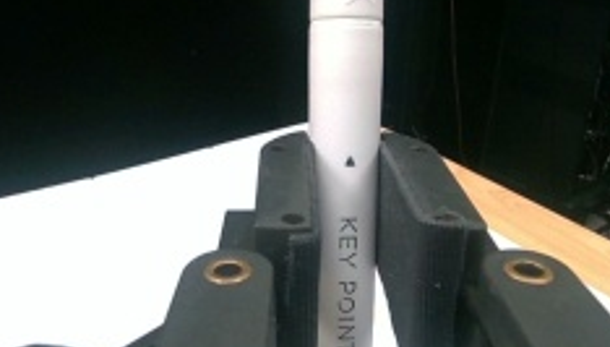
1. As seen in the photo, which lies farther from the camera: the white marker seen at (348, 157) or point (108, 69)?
Point (108, 69).
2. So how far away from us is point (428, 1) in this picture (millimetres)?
Approximately 1420 millimetres.
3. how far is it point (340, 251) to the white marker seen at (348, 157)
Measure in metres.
Approximately 0.015 metres.
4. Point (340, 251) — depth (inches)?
Approximately 3.6 inches.
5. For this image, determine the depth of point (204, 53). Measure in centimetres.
Approximately 89.8 centimetres.
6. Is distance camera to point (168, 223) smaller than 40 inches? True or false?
True.
